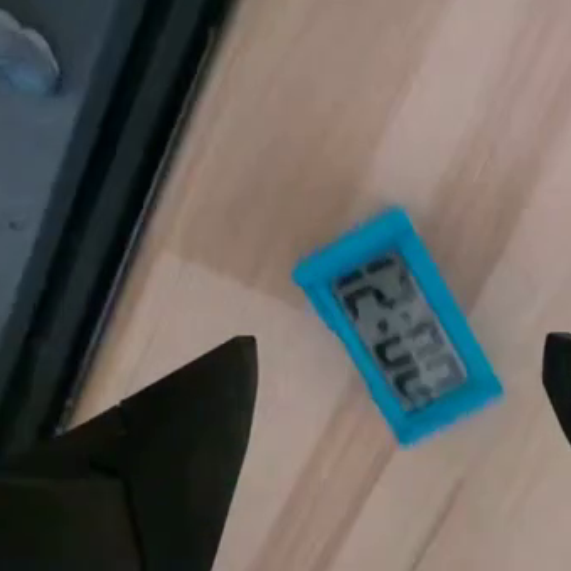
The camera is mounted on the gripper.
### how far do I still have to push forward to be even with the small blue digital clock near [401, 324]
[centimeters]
approximately 4.2 cm

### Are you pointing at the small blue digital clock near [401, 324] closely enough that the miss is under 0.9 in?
yes

